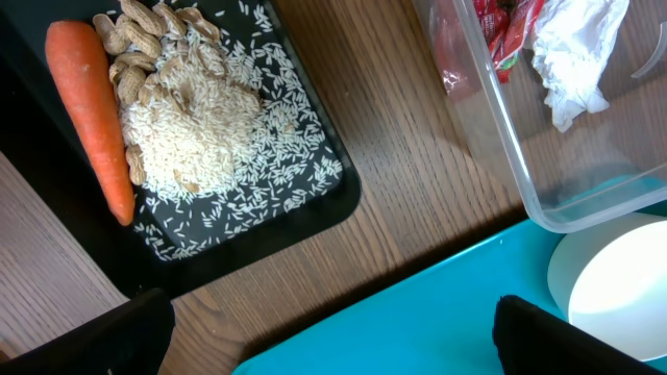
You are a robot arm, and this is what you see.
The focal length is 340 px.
Left/right offset of the carrot located at x=77, y=61 with respect to the end effector? (Unit: centimetres) Round it. Answer: It's 15 cm to the left.
Left/right offset of the teal tray located at x=415, y=331 with respect to the end effector? (Unit: centimetres) Round it. Answer: It's 7 cm to the right.
Left/right offset of the black tray located at x=40, y=146 with respect to the end effector? (Unit: centimetres) Round it. Answer: It's 20 cm to the left.
Left/right offset of the white napkin located at x=577, y=24 with respect to the end effector? (Unit: centimetres) Round it. Answer: It's 15 cm to the right.
vertical gripper-frame offset to the white napkin located at x=577, y=24? (Unit: centimetres) Round it. Answer: Nudge it 7 cm up.
